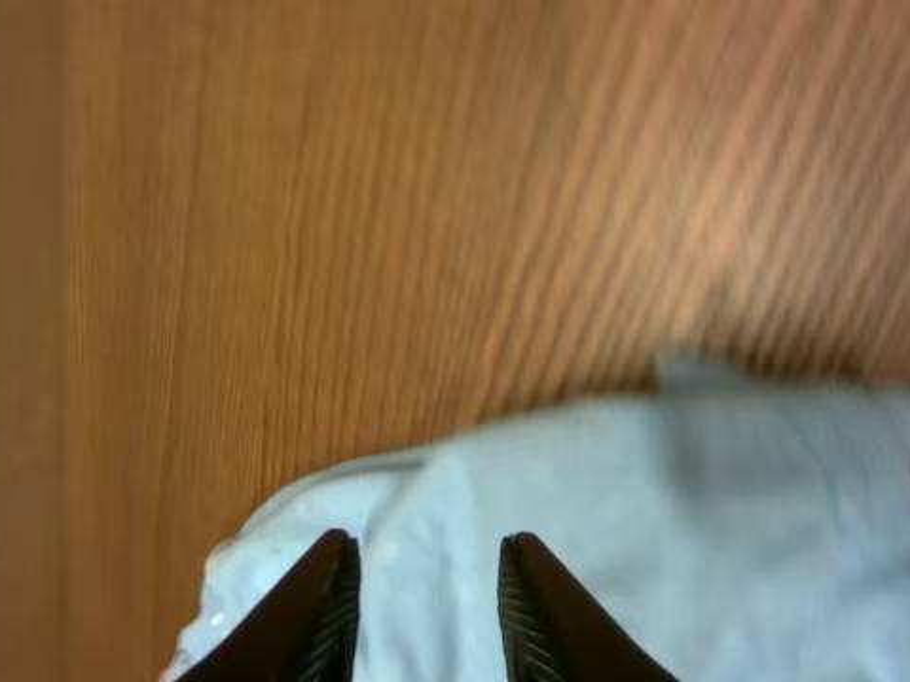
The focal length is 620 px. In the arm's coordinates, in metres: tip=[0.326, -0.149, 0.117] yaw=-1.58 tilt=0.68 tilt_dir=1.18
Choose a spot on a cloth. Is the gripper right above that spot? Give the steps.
Cloth: at (721, 499)
Where the gripper would land: (668, 390)
Error right in the image: about 0.019 m
Error up in the image: about -0.030 m
Image right, in the arm's axes = (cos(yaw), sin(yaw)) = (cos(-1.58), sin(-1.58)) = (-0.009, -1.000)
Image up, in the arm's axes = (-sin(yaw), cos(yaw)) = (1.000, -0.009)
Move = error right * image right + error up * image up = 0.019 * (-0.009, -1.000) + (-0.030) * (1.000, -0.009) = (-0.030, -0.019) m
Goal = tip + move = (0.326, -0.149) + (-0.030, -0.019) = (0.296, -0.168) m
Length of the move = sqrt((-0.030)^2 + (-0.019)^2) = 0.036 m
Lined up (within 0.02 m)? 0.036 >= 0.02, so no
